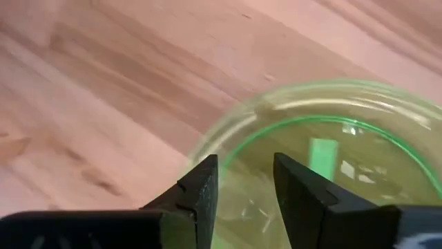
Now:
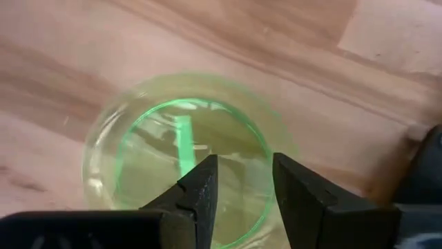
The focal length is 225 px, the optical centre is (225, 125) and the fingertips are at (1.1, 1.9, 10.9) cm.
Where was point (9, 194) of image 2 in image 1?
[81, 189]
